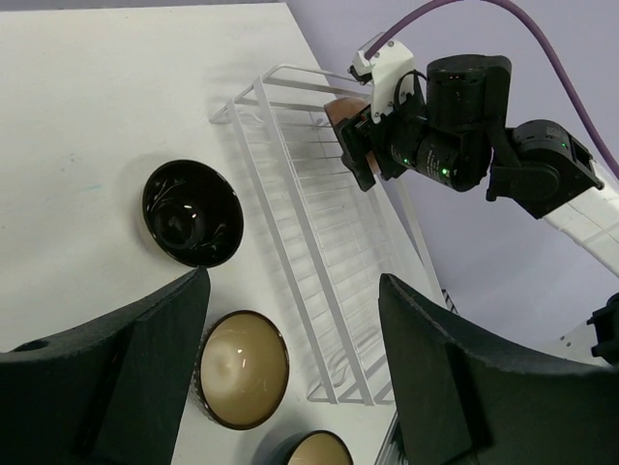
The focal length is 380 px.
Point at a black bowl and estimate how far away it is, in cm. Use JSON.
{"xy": [191, 212], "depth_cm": 42.2}
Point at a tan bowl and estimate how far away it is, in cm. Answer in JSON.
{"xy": [242, 373], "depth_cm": 42.0}
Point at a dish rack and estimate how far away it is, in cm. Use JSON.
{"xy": [332, 237], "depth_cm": 62.6}
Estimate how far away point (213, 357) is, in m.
0.404
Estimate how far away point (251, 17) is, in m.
0.625
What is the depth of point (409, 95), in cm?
41.8
